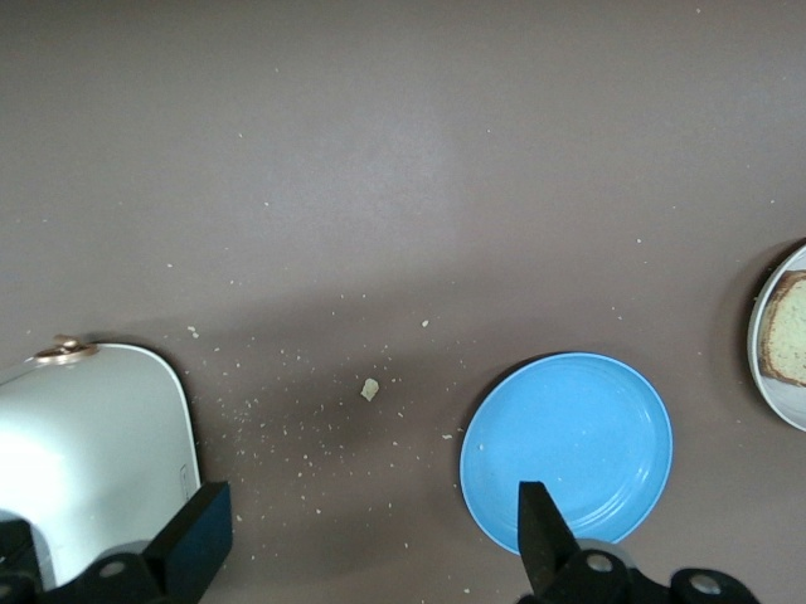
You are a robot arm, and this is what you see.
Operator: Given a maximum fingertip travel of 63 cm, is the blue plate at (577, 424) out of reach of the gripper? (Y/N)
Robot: N
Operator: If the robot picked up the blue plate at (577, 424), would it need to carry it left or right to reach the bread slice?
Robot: right
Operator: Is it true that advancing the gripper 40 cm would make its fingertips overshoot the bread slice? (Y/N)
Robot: Y
